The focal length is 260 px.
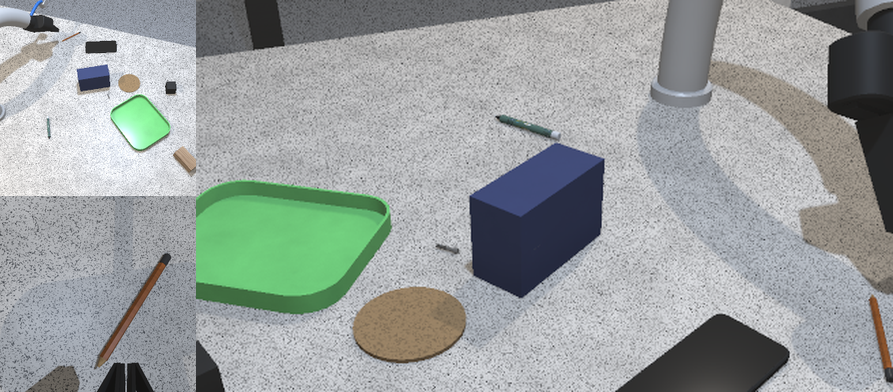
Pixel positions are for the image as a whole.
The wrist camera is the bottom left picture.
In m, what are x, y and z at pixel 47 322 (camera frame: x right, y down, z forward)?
(-0.037, 0.021, 0.196)

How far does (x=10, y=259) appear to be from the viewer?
0.645ft

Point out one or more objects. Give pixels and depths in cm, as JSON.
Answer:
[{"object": "pencil", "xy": [133, 311], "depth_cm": 21.0}]

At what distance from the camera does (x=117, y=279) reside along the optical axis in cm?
21.8

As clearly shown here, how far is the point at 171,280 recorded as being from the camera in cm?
23.3

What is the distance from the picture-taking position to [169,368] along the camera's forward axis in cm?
21.8

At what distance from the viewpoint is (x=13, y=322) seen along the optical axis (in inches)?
7.49

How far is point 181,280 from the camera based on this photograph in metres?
0.236

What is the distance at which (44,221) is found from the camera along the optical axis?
20.8 cm

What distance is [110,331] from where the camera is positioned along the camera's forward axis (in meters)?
0.209
